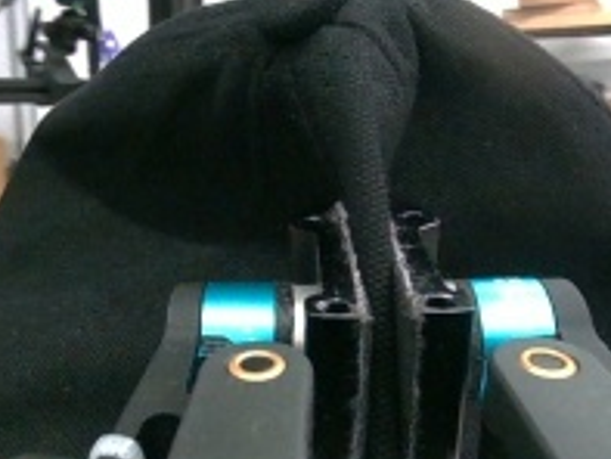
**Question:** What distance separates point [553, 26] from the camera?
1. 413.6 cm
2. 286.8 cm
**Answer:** 2. 286.8 cm

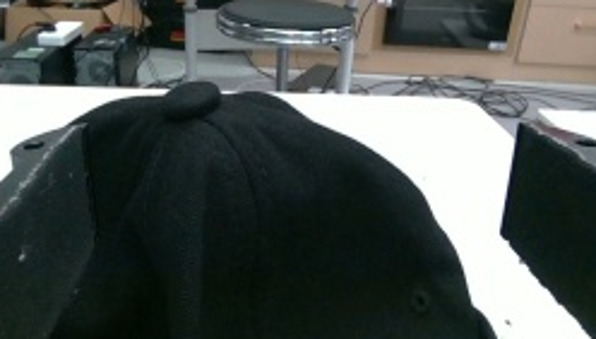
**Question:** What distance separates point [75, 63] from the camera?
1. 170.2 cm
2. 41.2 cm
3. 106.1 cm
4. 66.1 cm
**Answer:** 1. 170.2 cm

